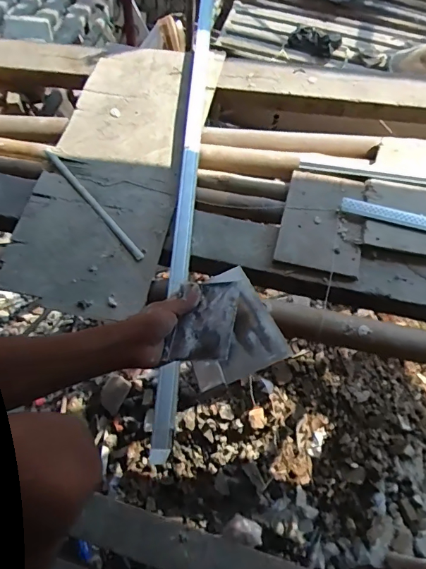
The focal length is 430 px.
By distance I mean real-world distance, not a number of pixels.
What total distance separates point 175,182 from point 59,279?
13.22 inches

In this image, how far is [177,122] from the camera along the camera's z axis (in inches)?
42.09

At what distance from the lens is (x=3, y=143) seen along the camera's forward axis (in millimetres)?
1115

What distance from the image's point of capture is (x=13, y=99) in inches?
51.91

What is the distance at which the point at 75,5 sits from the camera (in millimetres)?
1854

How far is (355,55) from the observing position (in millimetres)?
2241

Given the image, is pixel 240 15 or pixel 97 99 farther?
pixel 240 15

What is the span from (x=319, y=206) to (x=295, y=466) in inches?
63.50

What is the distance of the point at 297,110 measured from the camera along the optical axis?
117.2 centimetres

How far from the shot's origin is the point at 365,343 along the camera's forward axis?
84.1 cm

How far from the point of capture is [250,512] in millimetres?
2125

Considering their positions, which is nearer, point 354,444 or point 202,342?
point 202,342

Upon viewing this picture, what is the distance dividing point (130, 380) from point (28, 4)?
1835 mm

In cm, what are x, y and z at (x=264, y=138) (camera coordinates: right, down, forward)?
(13.2, -37.7, 111.1)

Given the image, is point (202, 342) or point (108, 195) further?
point (108, 195)

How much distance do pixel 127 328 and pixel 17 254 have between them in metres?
0.551

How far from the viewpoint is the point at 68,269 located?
920mm

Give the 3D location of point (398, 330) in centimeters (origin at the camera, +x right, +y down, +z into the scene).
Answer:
(35.6, 8.9, 82.2)

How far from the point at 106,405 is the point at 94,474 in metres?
2.224

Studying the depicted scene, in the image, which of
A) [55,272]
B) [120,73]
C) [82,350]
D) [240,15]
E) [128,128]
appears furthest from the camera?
[240,15]

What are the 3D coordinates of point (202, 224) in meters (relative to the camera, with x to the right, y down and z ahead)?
(-0.023, -0.134, 0.962)

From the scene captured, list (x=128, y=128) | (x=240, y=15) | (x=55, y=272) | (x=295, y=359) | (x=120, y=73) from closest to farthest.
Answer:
(x=55, y=272) → (x=128, y=128) → (x=120, y=73) → (x=295, y=359) → (x=240, y=15)

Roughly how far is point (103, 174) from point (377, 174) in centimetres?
64.0
